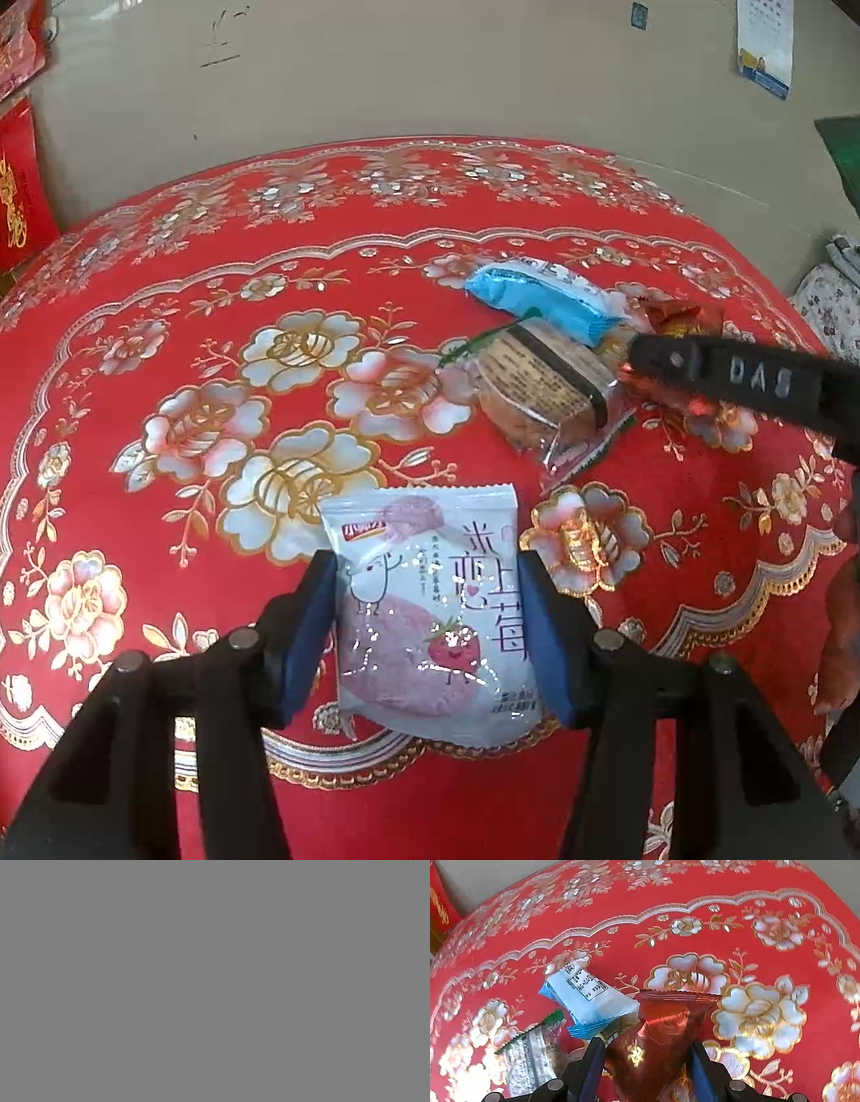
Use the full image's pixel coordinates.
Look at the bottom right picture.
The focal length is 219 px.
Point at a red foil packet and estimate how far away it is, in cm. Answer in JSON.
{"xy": [653, 1048], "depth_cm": 10.2}
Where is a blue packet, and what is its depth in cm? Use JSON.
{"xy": [585, 997], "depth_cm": 13.9}
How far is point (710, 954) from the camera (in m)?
0.166
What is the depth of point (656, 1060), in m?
0.102
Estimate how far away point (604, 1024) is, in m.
0.137
